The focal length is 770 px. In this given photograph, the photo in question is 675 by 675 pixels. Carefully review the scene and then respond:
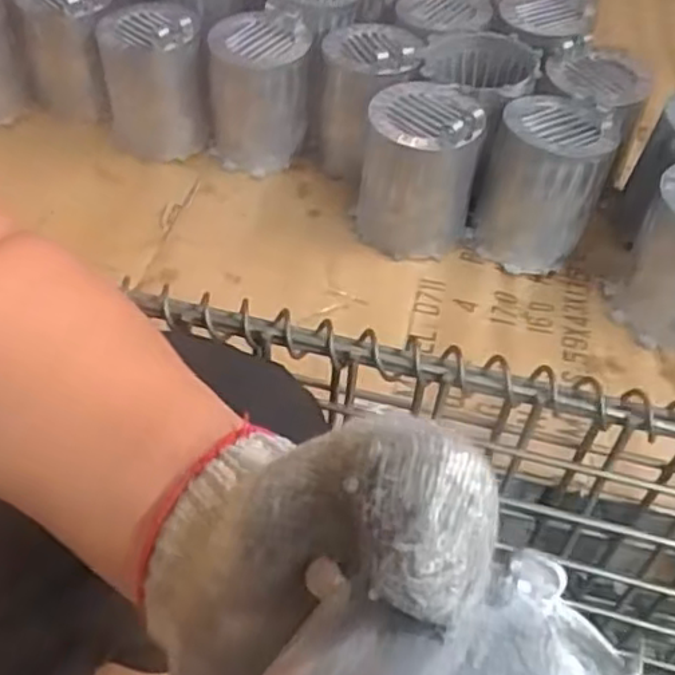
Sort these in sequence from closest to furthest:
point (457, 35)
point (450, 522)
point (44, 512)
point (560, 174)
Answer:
point (450, 522)
point (44, 512)
point (560, 174)
point (457, 35)

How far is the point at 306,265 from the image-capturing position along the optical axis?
61.3 centimetres

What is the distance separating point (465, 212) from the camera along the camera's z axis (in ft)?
2.085

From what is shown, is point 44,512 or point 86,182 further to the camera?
point 86,182

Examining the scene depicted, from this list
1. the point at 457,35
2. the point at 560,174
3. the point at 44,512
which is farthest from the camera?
the point at 457,35

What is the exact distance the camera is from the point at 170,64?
0.619 meters

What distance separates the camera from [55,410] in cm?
29.8

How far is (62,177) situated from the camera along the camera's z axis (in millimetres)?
662

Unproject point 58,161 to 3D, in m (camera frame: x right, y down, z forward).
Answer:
(-0.251, -0.159, 0.672)

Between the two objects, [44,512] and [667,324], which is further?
[667,324]

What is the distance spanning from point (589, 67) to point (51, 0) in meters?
0.464

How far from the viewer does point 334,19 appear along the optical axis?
0.674 m

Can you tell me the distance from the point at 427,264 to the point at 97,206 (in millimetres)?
286

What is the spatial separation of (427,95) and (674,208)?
19.6 cm

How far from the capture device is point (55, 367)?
30.3 centimetres

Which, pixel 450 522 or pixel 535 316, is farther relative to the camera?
pixel 535 316

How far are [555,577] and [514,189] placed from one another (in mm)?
450

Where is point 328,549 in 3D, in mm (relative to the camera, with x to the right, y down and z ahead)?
(-2, 53, 201)

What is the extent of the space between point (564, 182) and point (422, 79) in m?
0.135

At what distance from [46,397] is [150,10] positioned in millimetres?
457

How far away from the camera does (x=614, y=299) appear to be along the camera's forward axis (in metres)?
0.594

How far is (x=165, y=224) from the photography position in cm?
63.3

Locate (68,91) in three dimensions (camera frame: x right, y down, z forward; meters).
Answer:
(-0.248, -0.227, 0.684)
